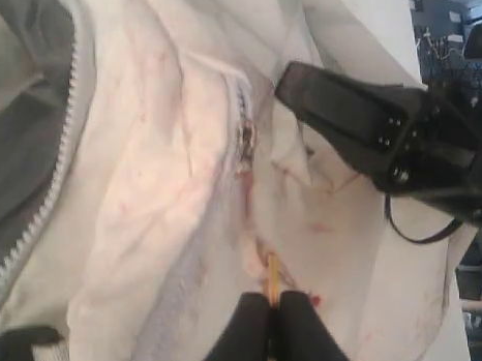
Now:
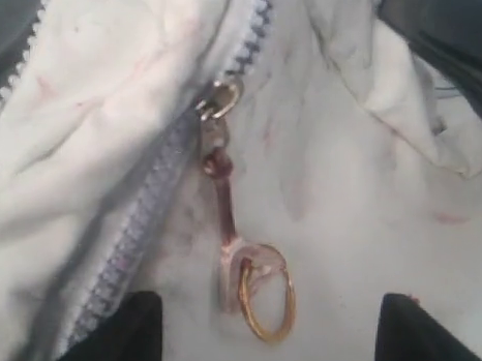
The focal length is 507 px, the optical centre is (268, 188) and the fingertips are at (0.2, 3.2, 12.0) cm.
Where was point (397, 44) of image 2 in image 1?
[287, 113]
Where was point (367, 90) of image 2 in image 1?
[271, 147]
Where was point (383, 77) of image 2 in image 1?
[279, 136]
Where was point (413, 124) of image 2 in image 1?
[297, 164]
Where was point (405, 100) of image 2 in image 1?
[294, 149]
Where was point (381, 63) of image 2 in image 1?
[278, 127]
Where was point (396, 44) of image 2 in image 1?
[287, 113]
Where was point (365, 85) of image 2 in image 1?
[269, 143]
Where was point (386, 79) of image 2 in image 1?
[281, 137]
